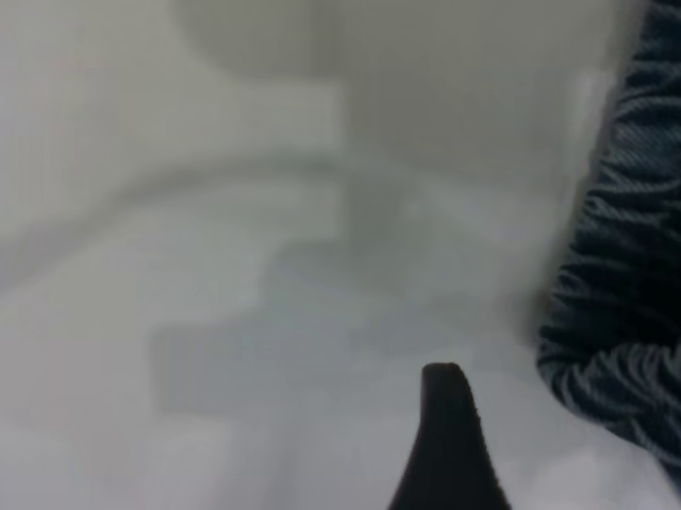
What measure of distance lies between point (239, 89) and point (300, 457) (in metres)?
0.088

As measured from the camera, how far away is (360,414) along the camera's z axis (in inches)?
6.27

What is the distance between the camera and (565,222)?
0.156 metres

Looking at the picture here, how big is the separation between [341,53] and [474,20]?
0.030 metres

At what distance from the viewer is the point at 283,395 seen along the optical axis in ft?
0.521

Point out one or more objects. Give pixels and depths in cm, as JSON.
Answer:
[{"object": "waistband", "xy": [623, 267], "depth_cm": 15.0}]

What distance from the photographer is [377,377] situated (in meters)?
0.159

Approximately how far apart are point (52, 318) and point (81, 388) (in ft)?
0.059

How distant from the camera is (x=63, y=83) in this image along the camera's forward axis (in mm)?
143

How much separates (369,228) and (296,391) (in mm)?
44

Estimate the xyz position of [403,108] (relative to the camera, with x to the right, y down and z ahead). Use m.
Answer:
(0.013, -0.035, 0.148)

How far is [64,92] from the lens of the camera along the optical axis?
14.3 cm

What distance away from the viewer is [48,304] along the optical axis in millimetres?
151

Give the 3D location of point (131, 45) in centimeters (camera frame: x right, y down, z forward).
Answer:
(-4.7, -4.7, 14.3)

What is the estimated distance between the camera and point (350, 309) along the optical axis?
0.156 metres
